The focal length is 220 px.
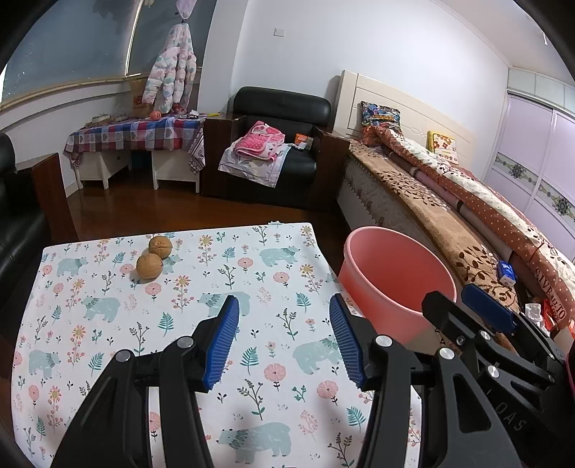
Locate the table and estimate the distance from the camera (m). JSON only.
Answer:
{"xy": [107, 324], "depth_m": 0.188}

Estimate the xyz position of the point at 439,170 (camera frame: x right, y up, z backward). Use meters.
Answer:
(0.727, 0.349, -0.815)

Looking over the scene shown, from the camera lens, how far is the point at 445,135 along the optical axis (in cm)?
156.2

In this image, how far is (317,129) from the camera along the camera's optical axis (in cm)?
139.3

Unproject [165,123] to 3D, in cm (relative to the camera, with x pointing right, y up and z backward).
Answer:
(-76.4, 77.2, -110.6)

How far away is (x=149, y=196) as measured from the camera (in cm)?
135.2

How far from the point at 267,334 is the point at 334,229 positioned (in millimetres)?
1181

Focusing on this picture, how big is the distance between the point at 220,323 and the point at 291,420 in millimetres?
153

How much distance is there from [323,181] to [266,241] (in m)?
1.101

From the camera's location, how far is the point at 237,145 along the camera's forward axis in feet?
3.941

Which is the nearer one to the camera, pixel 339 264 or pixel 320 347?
pixel 320 347

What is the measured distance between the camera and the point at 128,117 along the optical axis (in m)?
1.259

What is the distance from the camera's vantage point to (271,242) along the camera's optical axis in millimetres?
363

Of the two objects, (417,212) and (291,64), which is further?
(291,64)

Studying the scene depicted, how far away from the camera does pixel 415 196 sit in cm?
74.2

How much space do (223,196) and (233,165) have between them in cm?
26.5

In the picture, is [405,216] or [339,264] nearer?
[405,216]

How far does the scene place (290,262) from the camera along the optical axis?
33.8 centimetres
